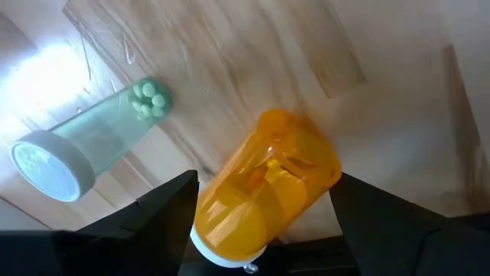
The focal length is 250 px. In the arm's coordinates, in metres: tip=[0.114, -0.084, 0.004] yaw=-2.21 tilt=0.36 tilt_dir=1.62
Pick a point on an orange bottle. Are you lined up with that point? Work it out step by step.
Orange bottle: pixel (265, 192)
Where the gripper would land: (269, 183)
Offset right in the image ~ -0.001 m
Offset up in the image ~ -0.001 m
Image right, in the arm's axes = (cos(yaw), sin(yaw)) = (cos(-2.21), sin(-2.21)) = (-0.597, -0.803)
Image up, in the arm's axes = (-sin(yaw), cos(yaw)) = (0.803, -0.597)
Move = offset right * image right + offset up * image up = -0.001 * (-0.597, -0.803) + (-0.001) * (0.803, -0.597) = (0.000, 0.001) m
Target = tip + move = (0.114, -0.084) + (0.000, 0.001) = (0.114, -0.083) m
Length of the move = sqrt(0.000**2 + 0.001**2) = 0.001 m
Lined up (within 0.02 m)? 0.001 < 0.02, so yes
